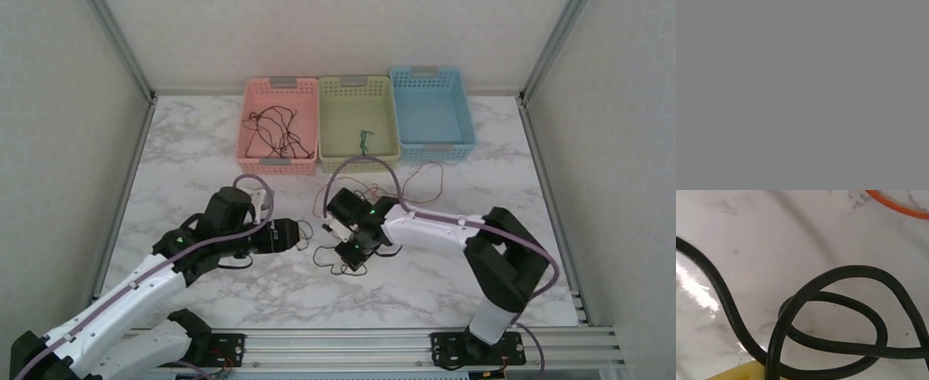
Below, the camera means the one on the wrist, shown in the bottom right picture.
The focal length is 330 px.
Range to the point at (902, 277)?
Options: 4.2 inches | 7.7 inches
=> 4.2 inches
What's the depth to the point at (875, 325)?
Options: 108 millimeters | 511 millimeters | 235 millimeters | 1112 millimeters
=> 108 millimeters
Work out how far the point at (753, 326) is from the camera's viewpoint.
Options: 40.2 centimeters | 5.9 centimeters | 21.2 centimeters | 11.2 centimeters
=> 11.2 centimeters
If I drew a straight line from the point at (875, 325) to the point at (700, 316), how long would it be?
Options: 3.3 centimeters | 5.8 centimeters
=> 5.8 centimeters
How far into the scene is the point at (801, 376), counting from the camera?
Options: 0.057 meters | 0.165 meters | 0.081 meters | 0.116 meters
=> 0.081 meters
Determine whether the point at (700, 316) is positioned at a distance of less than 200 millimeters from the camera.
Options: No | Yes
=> Yes
